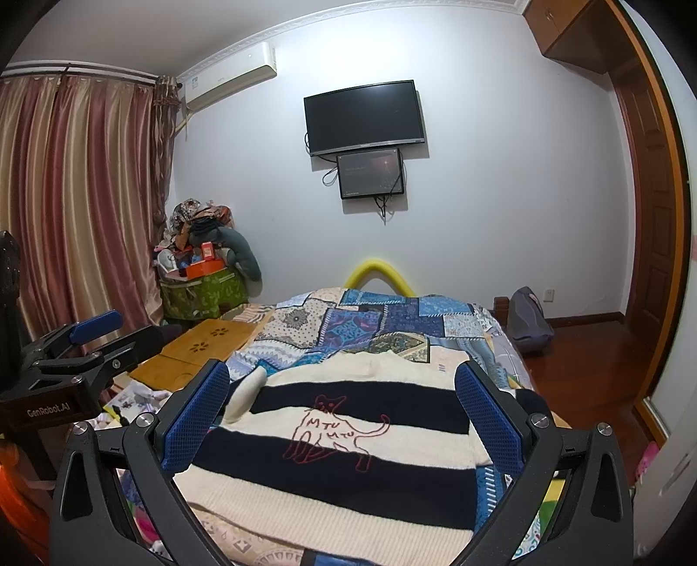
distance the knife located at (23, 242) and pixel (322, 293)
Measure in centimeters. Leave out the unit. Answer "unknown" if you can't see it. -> unknown
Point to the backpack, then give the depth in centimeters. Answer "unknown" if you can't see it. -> (529, 322), 129 centimeters
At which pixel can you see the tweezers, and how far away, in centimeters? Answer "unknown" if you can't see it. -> unknown
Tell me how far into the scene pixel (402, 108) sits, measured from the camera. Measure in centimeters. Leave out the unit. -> 135
